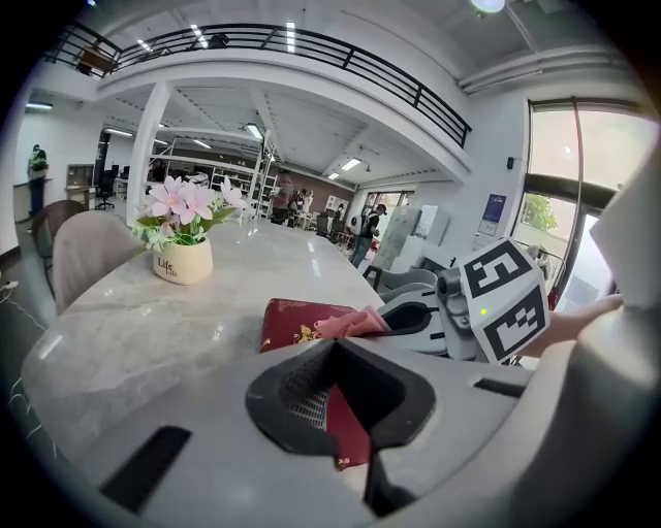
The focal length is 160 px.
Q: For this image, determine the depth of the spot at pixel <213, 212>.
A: 0.23 m.
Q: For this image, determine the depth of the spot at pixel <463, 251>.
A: 2.15 m.
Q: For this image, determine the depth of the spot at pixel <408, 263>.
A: 2.71 m.
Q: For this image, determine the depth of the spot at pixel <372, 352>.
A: 0.08 m.
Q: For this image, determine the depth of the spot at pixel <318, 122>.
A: 2.48 m.
